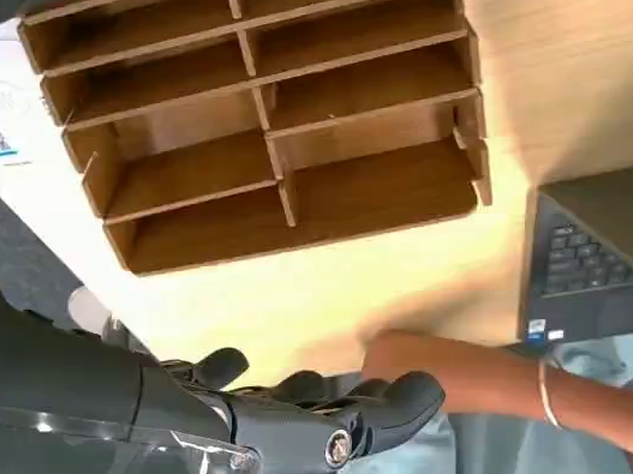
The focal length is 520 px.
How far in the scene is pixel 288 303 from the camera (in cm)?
54.0

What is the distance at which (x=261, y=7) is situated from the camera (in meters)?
0.246

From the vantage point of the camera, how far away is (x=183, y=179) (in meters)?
0.291

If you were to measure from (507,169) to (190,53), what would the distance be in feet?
0.860

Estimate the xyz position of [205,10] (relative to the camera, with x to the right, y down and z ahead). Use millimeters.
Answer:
(-55, -113, 260)

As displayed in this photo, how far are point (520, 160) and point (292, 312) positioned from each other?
0.272 meters

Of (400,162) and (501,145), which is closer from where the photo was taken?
(400,162)

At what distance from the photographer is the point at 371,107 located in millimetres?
255

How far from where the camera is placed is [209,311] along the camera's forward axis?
1.782 feet

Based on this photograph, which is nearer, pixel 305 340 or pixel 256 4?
pixel 256 4

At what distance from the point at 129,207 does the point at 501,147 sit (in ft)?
0.909

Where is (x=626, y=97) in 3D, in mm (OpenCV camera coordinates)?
(219, -99, 374)

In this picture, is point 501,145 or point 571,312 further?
point 571,312

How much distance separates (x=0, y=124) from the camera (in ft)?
1.140

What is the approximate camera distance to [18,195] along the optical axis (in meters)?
0.404

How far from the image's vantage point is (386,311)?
1.837 feet

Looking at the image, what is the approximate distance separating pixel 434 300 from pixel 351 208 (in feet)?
0.967
